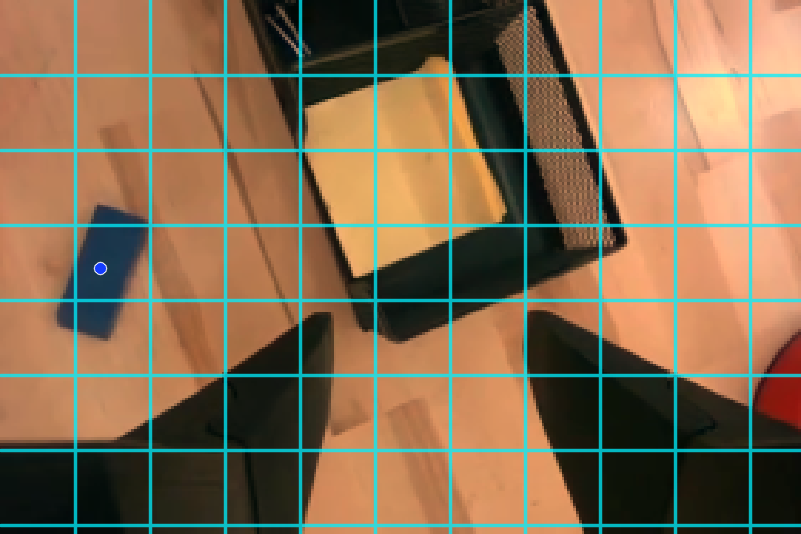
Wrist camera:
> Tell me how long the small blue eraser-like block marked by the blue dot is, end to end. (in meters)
approximately 0.050 meters
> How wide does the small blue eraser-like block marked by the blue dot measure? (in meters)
approximately 0.021 meters
